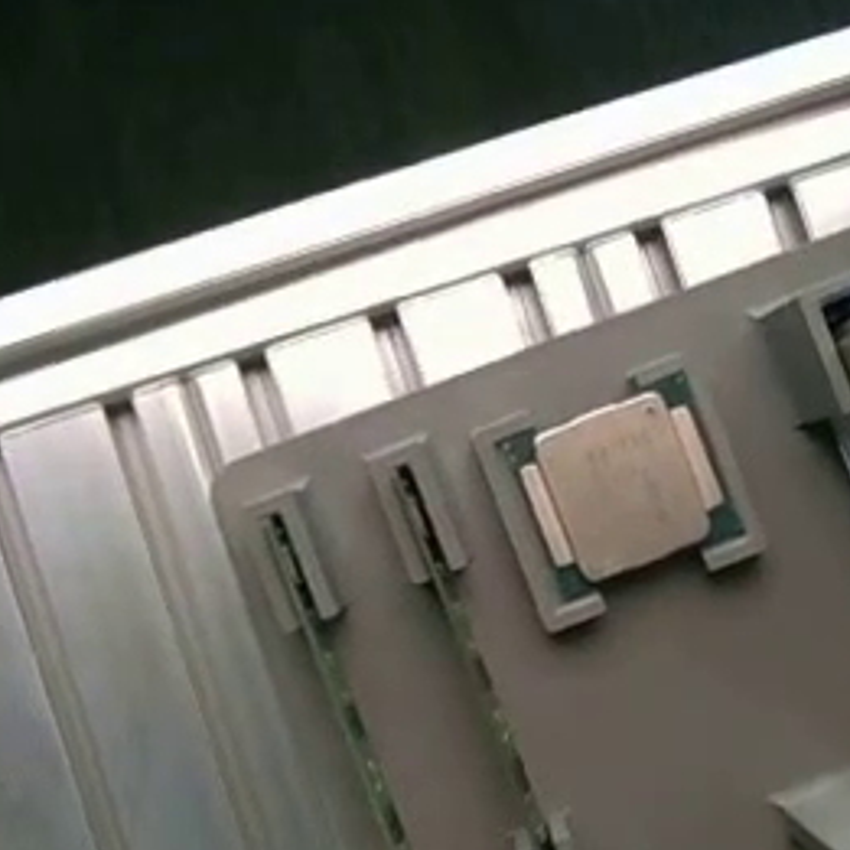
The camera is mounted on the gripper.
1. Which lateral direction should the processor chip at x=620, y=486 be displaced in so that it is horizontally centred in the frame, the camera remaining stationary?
left
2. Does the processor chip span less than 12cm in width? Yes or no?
Yes.
